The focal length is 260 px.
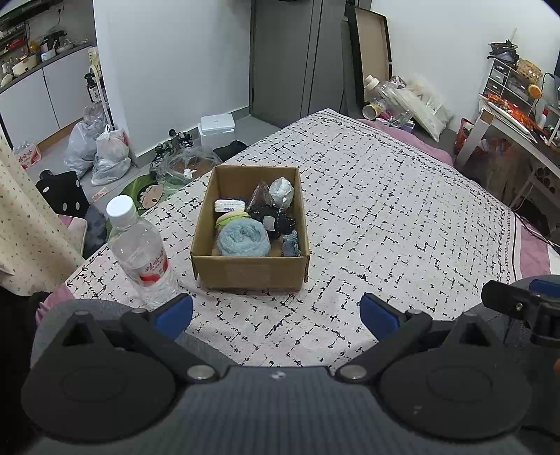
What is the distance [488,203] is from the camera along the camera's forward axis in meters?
0.56

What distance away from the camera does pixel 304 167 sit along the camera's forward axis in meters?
0.61

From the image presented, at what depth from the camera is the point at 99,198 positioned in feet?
3.76

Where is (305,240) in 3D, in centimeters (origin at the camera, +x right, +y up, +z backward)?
(3.7, -0.9, -34.5)

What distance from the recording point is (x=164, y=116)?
4.202 ft

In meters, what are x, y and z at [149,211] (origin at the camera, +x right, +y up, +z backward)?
(-0.263, 0.045, -0.490)

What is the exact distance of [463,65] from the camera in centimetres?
72.1

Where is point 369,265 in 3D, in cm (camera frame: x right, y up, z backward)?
(15.5, -5.4, -42.1)

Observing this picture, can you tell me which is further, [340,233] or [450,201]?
[450,201]

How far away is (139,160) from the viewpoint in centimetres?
128.9

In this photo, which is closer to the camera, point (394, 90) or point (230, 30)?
point (394, 90)

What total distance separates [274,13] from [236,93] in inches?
24.45

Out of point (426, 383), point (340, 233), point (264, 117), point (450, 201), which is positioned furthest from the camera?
point (264, 117)

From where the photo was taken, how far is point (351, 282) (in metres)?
0.40

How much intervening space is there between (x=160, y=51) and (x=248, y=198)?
117.0 centimetres

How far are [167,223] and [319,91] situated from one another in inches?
49.71

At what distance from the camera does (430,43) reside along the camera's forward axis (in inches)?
30.13

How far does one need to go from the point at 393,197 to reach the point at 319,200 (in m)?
0.18

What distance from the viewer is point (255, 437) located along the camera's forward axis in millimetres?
39

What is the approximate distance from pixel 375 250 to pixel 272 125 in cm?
148.7

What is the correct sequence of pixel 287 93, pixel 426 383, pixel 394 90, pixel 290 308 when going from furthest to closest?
pixel 287 93, pixel 394 90, pixel 290 308, pixel 426 383

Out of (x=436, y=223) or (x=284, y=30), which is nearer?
(x=436, y=223)

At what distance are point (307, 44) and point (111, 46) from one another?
1043 mm
